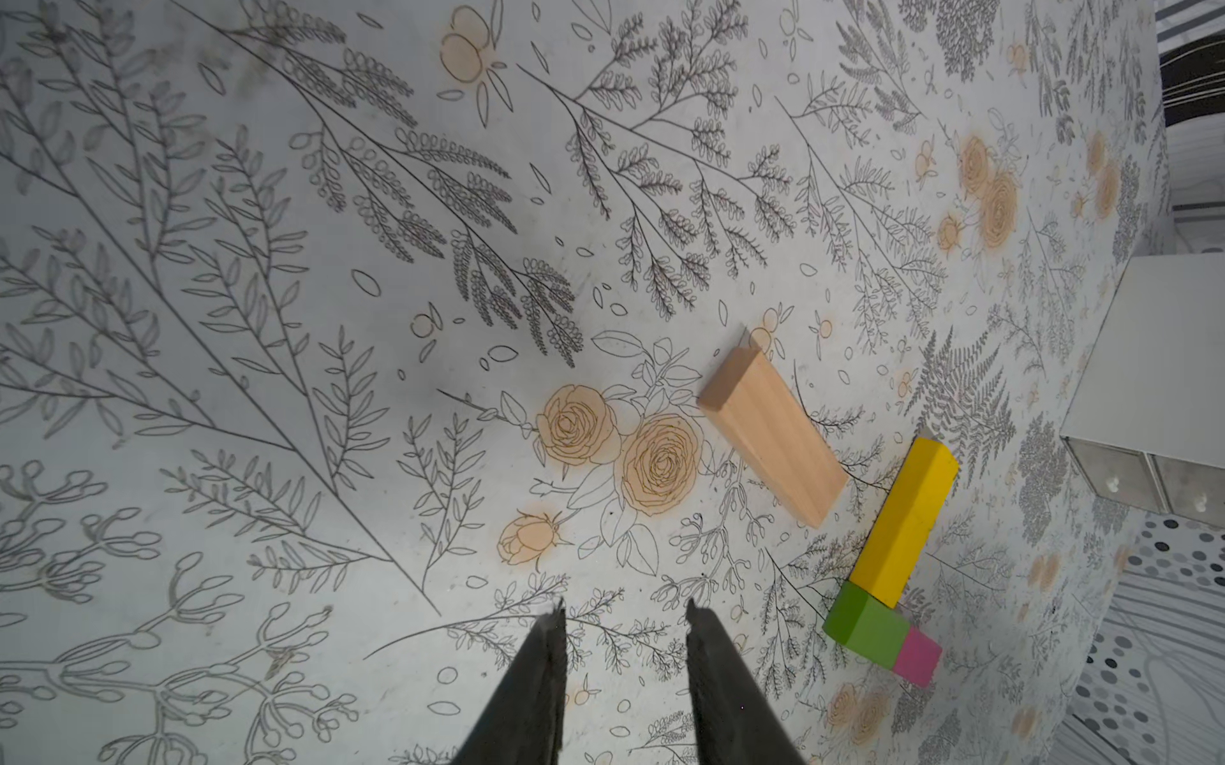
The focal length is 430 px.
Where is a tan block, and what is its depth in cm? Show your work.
Position in the image: (771, 436)
Edges: (747, 462), (805, 412)
Size in the image = √((805 − 747)² + (462 − 412)²) = 77 px
Actual size ≈ 3.3 cm
Distance = focal length × actual size / size in the image = 430 × 3.3 / 77 = 18.4 cm
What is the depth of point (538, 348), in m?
0.138
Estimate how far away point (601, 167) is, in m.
0.138
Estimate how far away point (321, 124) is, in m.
0.103
